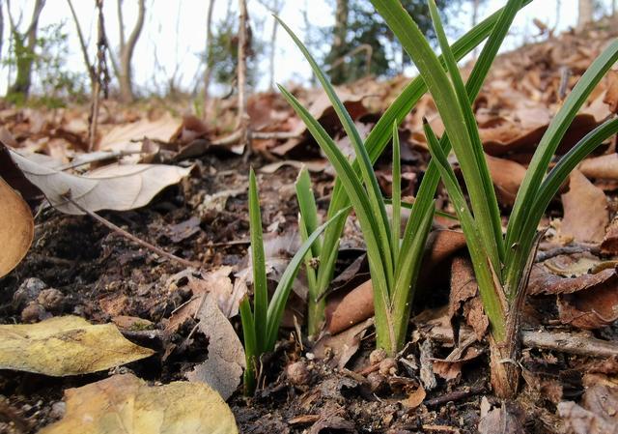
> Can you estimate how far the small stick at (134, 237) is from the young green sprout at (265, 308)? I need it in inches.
3.4 inches
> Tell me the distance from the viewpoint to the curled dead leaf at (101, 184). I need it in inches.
12.8 inches
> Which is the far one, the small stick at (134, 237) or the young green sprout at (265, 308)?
the small stick
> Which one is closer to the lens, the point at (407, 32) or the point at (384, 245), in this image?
the point at (407, 32)
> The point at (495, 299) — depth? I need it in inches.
8.9 inches
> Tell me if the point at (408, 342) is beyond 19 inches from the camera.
nope
